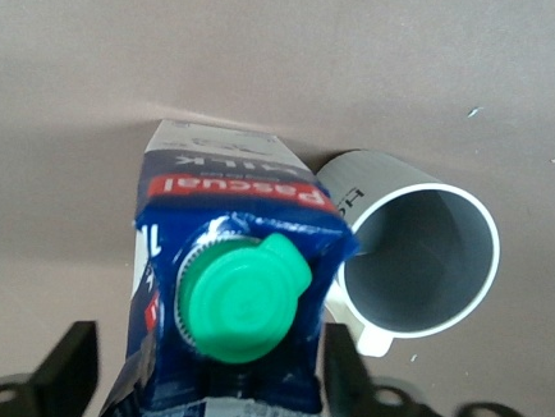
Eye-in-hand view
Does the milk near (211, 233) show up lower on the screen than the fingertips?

No.

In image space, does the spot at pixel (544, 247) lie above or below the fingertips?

The spot at pixel (544, 247) appears above the fingertips in the image.

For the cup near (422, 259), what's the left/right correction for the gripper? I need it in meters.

Roughly 0.118 meters right for the cup near (422, 259).

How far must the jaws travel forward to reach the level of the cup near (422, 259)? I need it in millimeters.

Approx. 129 millimeters.

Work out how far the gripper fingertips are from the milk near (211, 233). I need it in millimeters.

I estimate 55 millimeters.

